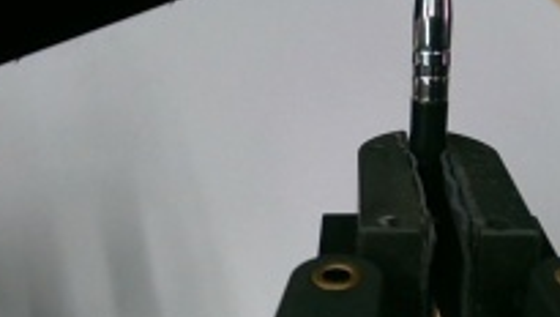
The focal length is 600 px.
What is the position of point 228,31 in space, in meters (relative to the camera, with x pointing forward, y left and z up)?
(0.457, 0.038, 0.097)

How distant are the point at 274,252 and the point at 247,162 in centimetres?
6.8

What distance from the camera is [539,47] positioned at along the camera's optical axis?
37.4 centimetres

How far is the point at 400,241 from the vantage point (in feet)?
0.245

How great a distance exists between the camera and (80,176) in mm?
406

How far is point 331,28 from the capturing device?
0.433 meters

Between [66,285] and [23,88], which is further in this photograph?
[23,88]

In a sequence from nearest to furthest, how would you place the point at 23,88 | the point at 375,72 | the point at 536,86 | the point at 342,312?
the point at 342,312
the point at 536,86
the point at 375,72
the point at 23,88

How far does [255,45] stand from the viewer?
441 mm

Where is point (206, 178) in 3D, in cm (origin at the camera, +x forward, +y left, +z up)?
(38.0, 4.4, -1.2)

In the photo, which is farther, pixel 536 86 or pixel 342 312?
pixel 536 86

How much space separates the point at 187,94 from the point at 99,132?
2.50 inches

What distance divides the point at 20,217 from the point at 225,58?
0.169 metres

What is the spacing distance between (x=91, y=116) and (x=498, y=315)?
39.9 cm

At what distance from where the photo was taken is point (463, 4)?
415 mm

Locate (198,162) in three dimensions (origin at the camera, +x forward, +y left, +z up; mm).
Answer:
(389, 50, -2)

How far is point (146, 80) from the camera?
1.459 feet

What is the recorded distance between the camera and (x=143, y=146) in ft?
1.341

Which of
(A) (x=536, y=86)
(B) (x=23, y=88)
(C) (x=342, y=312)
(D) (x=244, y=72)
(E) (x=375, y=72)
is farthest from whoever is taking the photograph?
(B) (x=23, y=88)

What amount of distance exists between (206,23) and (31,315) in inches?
9.35

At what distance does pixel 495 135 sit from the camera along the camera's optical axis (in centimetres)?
34.4

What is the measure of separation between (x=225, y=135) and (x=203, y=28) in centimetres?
11.1

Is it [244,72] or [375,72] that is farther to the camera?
[244,72]
